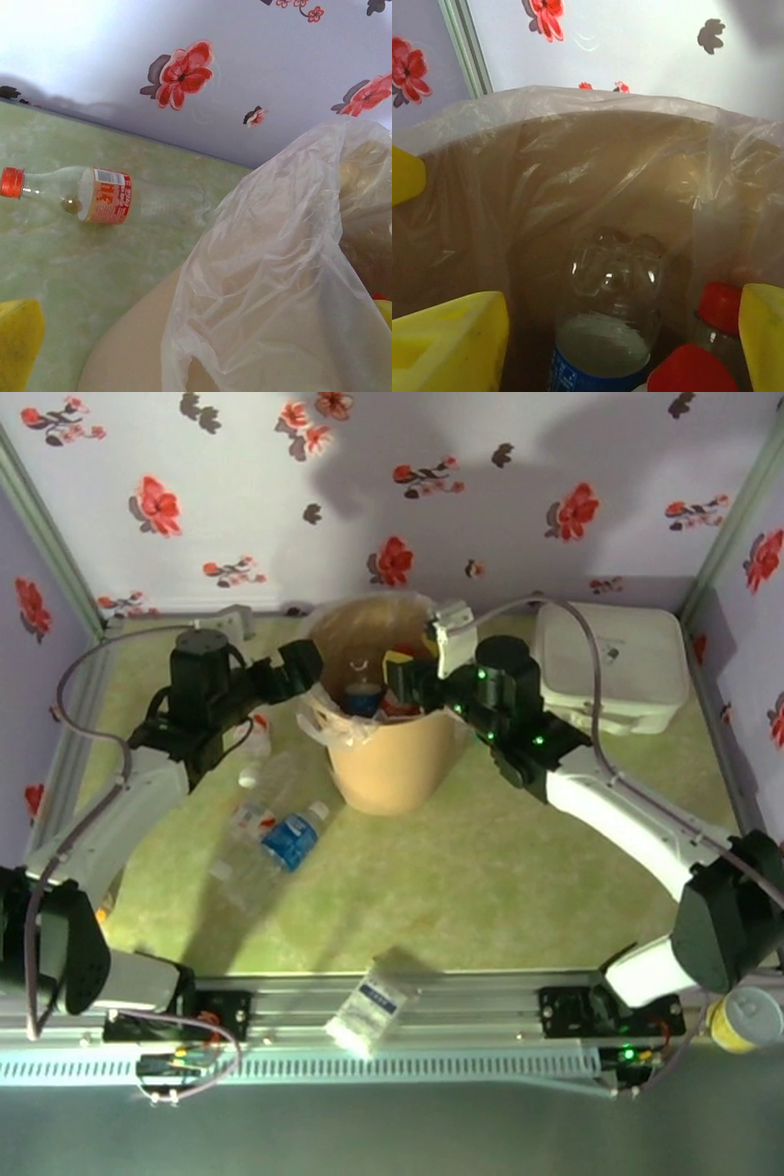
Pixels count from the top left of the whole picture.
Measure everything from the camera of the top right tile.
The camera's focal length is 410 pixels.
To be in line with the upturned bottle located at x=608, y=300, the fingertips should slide 0.6 cm left.
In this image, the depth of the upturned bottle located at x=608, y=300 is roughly 23.5 cm.
